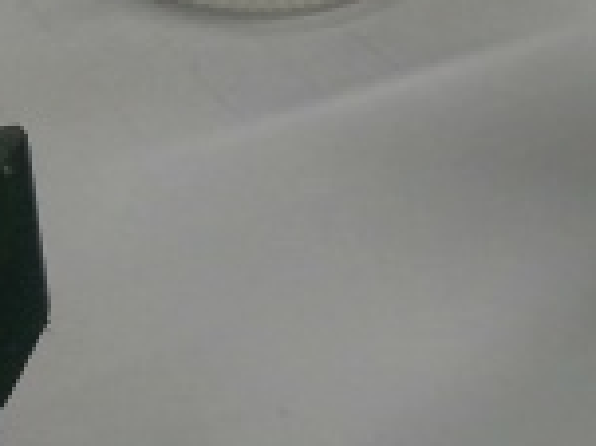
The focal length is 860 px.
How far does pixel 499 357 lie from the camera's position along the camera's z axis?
0.203 metres

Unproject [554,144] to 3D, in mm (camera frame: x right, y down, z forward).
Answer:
(80, -25, 266)

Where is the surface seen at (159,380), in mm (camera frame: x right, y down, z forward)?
(-30, 35, 189)

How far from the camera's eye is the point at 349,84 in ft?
0.914

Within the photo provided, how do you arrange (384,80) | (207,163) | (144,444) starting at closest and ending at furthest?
(144,444) → (207,163) → (384,80)

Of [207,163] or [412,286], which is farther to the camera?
[207,163]

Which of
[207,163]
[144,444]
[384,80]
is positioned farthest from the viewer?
[384,80]

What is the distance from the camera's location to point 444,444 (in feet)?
0.606

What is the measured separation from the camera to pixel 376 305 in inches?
8.33

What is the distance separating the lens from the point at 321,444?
182mm

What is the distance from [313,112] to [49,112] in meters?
0.079

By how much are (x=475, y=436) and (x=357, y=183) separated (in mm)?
84

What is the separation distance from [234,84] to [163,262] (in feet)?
0.261

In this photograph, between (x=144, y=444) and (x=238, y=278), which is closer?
(x=144, y=444)

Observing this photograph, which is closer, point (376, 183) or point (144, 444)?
point (144, 444)

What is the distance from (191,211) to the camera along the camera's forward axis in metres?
0.229

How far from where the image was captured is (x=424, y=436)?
185 millimetres

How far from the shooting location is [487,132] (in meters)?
0.267

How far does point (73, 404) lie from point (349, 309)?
0.068 m

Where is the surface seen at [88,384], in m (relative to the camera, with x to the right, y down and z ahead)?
(-0.045, 0.035, 0.187)

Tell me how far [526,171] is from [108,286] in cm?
12.7

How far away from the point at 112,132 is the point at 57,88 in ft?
0.090

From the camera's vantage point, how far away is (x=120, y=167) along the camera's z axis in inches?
9.43
